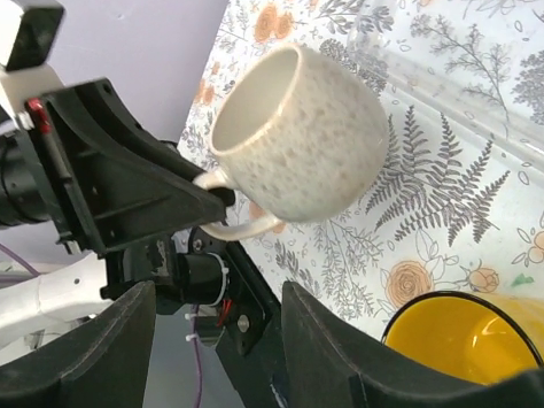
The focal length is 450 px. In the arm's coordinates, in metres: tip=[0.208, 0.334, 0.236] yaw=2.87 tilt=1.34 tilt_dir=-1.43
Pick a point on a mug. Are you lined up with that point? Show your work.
Mug: at (304, 149)
Where the gripper would land if lowered straight down: (461, 304)
Error right in the picture ~ -0.037 m
Error up in the picture ~ 0.079 m
Picture right, in the arm's axes = (cos(yaw), sin(yaw)) = (cos(2.87), sin(2.87)) = (-0.963, 0.268)
Picture up, in the arm's axes = (-sin(yaw), cos(yaw)) = (-0.268, -0.963)
Move = error right * picture right + error up * picture up = -0.037 * (-0.963, 0.268) + 0.079 * (-0.268, -0.963) = (0.014, -0.086) m
New position = tip + move = (0.208, 0.334) + (0.014, -0.086) = (0.222, 0.248) m
Length of the move = sqrt(0.014**2 + (-0.086)**2) = 0.087 m
Lined up (within 0.02 m)? 0.087 >= 0.02, so no
